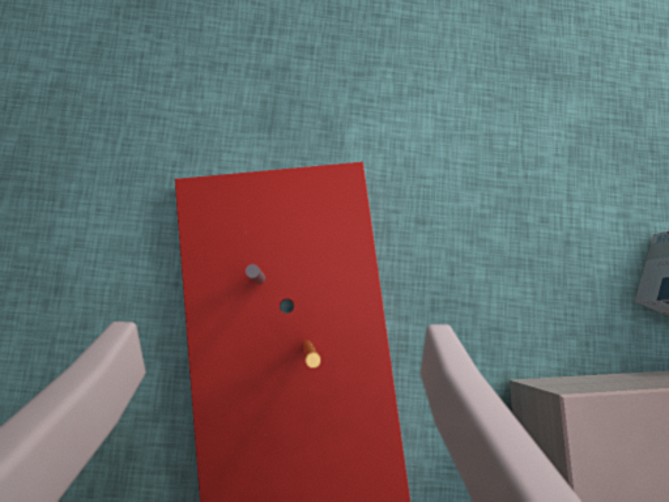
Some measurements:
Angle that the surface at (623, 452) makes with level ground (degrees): 0
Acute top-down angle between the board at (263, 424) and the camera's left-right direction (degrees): 83
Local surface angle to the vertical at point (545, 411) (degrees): 0
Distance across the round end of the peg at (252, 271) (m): 0.005
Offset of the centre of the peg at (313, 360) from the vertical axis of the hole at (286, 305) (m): 0.020
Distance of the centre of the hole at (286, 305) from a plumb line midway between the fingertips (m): 0.013
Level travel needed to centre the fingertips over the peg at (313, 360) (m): 0.010
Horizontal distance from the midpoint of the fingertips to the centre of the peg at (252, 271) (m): 0.029
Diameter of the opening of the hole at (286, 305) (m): 0.007
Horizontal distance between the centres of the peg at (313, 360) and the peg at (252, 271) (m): 0.038
